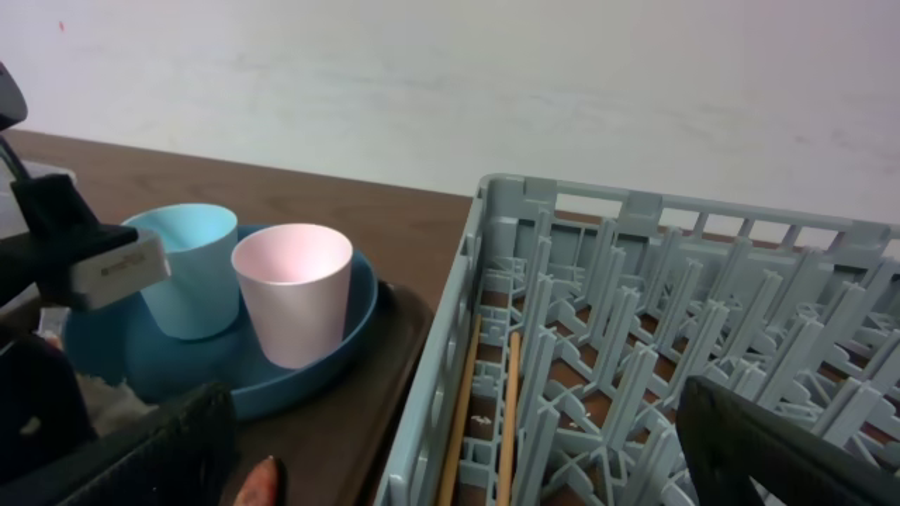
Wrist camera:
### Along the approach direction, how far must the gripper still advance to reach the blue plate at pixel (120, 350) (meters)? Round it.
0.17 m

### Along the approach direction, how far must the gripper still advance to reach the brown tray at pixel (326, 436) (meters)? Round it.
0.13 m

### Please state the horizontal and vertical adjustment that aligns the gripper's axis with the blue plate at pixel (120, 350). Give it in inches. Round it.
Left 8 in; down 4 in

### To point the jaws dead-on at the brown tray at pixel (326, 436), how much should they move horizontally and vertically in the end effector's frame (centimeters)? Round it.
Left 7 cm; down 15 cm

